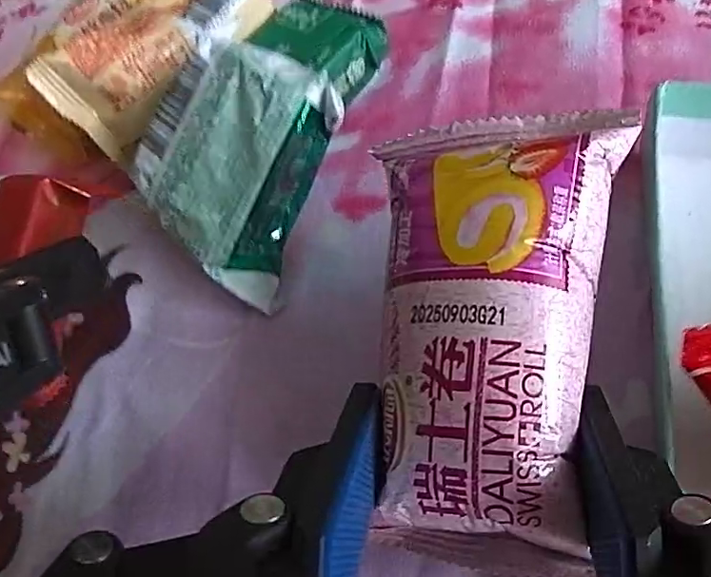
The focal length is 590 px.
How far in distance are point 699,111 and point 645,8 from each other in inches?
3.62

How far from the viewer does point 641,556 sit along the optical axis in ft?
0.22

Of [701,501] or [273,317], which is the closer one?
[701,501]

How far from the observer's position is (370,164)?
19.6 centimetres

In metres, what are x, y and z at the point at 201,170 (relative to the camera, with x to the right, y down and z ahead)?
(-0.045, -0.033, 0.163)

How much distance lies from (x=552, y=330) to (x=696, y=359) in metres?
0.03

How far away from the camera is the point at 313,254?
182 millimetres

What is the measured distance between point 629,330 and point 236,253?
0.368 ft

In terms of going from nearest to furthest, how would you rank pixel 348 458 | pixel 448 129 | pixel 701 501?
1. pixel 701 501
2. pixel 348 458
3. pixel 448 129

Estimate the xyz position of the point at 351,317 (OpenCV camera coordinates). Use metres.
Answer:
(-0.001, 0.008, 0.169)

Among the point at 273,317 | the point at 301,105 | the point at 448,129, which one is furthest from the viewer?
the point at 273,317

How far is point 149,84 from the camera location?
7.57 inches

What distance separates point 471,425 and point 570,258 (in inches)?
1.44

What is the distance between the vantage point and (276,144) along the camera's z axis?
15.2cm

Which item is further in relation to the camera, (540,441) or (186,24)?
(186,24)

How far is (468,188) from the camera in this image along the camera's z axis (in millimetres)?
114

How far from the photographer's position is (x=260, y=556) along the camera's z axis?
7.5cm

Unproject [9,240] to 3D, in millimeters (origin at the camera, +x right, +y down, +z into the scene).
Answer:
(-98, -11, 143)

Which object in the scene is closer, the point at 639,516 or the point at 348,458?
the point at 639,516

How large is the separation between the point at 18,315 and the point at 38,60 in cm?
13.6

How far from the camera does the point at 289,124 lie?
15.1cm

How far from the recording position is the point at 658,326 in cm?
12.5

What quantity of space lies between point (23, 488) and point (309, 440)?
10.3 cm
